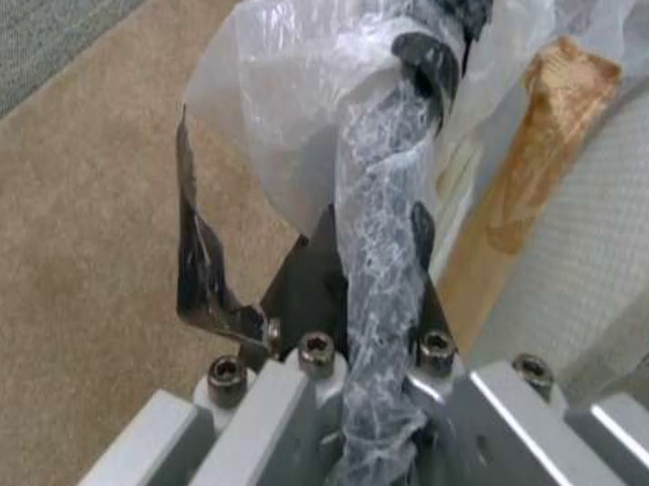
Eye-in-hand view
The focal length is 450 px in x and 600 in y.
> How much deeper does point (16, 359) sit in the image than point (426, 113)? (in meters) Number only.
0.25
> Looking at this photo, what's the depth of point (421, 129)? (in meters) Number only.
0.12
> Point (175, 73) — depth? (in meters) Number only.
0.58
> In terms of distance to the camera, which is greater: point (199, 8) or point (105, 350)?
point (199, 8)
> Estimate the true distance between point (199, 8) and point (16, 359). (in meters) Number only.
0.45
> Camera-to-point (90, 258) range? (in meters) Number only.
0.43
